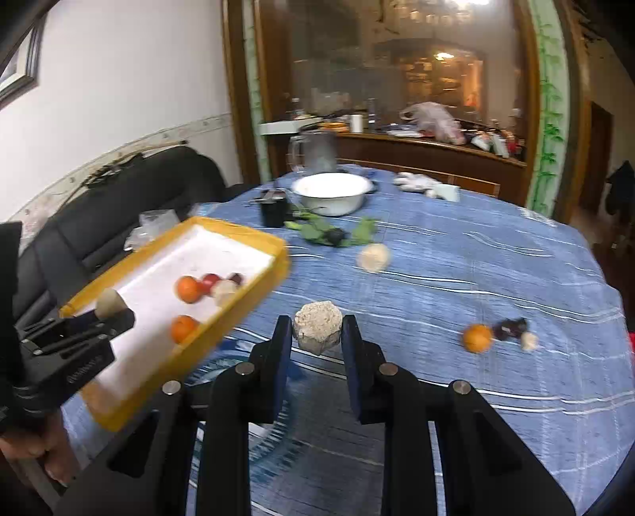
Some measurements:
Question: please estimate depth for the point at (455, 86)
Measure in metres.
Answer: 0.689 metres

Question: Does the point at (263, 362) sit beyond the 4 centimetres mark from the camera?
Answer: yes

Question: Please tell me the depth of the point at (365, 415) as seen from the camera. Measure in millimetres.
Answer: 61 millimetres

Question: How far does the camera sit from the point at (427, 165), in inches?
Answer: 31.3 inches

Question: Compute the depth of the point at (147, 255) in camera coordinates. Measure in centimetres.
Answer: 34.5 centimetres

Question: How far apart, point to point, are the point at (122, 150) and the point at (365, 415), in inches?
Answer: 56.0 inches

